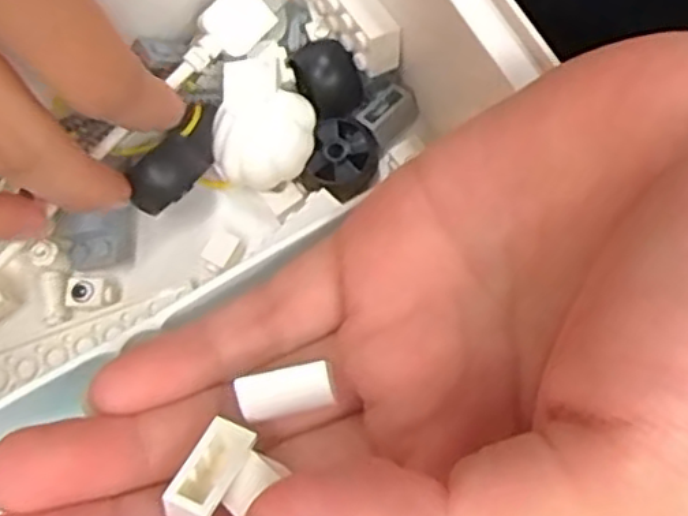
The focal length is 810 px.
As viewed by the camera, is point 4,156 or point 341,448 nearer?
point 341,448

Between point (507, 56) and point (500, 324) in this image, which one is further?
point (507, 56)

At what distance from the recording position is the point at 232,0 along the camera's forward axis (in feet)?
0.750

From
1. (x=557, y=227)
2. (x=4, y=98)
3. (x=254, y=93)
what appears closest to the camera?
(x=557, y=227)

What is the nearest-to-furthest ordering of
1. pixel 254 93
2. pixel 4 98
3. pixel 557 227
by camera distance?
1. pixel 557 227
2. pixel 4 98
3. pixel 254 93

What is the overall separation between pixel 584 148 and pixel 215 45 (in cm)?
12.7

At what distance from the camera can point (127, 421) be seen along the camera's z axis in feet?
0.484

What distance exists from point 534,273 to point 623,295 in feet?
0.098

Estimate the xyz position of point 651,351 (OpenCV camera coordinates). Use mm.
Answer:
(41, 13, 107)

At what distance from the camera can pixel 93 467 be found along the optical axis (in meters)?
0.139

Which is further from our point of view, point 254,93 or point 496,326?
point 254,93

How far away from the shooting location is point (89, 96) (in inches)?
6.92

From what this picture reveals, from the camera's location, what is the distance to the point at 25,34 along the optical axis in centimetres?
15.8

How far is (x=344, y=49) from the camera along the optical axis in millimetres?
230

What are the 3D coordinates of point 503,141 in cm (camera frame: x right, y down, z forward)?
(2.9, -2.1, 14.4)

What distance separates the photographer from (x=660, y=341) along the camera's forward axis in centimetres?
10.7

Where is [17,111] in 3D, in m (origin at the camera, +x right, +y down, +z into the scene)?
(-0.066, -0.030, 0.173)

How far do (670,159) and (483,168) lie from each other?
34 millimetres

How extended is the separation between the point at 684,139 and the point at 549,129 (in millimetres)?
24

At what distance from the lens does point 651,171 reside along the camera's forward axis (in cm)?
12.6

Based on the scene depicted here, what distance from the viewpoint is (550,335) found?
0.136m

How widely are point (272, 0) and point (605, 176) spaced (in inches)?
5.21

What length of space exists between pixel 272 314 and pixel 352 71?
97 millimetres
